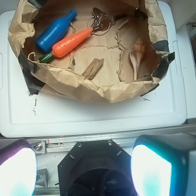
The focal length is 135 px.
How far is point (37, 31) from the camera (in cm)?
30.3
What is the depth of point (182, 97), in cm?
28.7
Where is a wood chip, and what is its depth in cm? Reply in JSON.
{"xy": [92, 67], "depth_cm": 29.7}
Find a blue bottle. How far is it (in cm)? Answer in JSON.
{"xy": [56, 31], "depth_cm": 27.3}
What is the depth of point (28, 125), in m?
0.299
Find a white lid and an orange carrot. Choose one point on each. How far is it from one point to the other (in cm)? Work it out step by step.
White lid: at (89, 116), depth ≈ 29.6 cm
Orange carrot: at (72, 42), depth ≈ 27.6 cm
Gap in the image plane ≈ 15.9 cm
Depth gap = 29.6 - 27.6 = 2.0 cm
Straight-line distance = √(gap in the image plane² + depth gap²) = √(15.9² + 2.0²) = 16.0 cm
